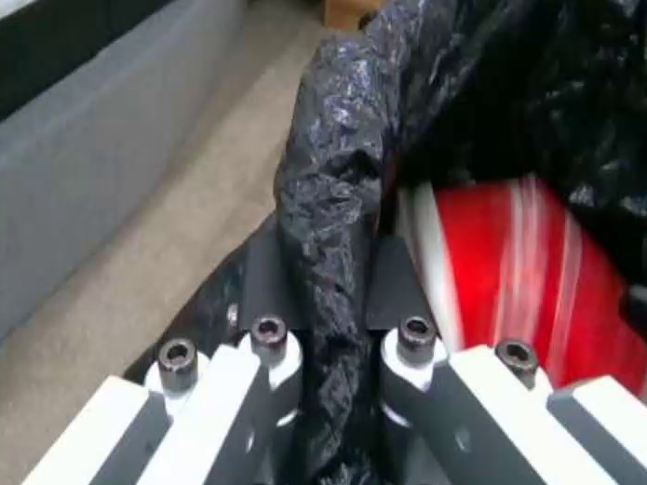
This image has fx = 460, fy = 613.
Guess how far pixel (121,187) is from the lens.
23.6 in
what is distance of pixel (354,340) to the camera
4.0 in
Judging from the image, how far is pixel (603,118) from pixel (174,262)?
20.5 in
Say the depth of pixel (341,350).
4.0 in
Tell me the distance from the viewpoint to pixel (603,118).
7.5 in
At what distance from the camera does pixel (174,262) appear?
23.8 in
